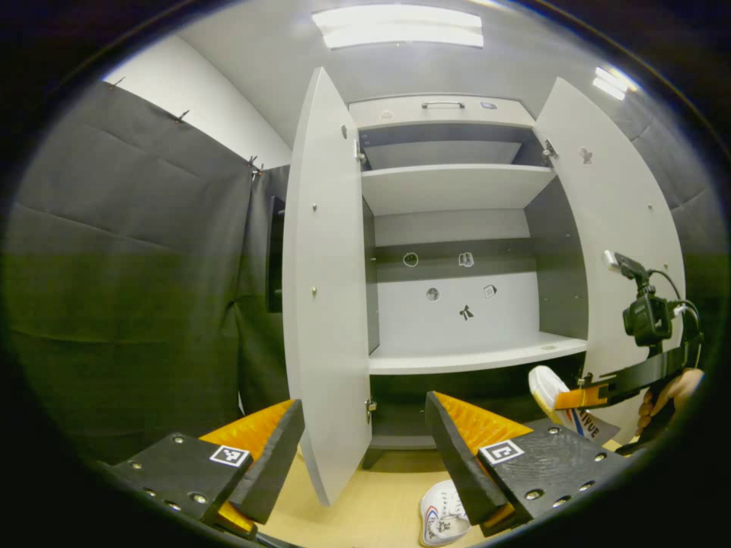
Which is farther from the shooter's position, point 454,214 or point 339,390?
point 454,214

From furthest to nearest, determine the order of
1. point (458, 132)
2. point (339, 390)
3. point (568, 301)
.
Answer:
point (458, 132) > point (568, 301) > point (339, 390)

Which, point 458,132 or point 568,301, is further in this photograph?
point 458,132

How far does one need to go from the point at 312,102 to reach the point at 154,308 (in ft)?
2.862

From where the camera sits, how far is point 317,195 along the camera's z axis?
11.00 inches

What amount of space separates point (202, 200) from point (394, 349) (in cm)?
111.4

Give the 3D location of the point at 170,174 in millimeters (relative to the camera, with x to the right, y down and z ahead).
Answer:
(-865, -507, 735)

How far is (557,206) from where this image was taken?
0.450 meters

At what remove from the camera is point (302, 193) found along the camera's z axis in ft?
0.796

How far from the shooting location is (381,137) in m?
0.626

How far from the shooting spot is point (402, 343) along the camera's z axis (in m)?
0.667

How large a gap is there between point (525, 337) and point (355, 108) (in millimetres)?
969

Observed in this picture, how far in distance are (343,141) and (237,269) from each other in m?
0.837

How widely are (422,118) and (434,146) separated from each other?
12.5 cm

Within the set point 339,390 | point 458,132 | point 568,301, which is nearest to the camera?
point 339,390

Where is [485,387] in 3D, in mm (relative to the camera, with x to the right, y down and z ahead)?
(356, 378, 585)

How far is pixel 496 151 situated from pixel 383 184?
1.469ft

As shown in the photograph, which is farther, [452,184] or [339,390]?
[452,184]

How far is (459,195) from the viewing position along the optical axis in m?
0.609

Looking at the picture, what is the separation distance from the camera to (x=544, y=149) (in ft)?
1.401

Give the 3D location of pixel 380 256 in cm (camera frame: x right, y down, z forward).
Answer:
(4.3, -5.9, 70.6)

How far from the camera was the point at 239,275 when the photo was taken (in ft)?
3.276

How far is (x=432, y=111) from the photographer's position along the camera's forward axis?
0.551 meters
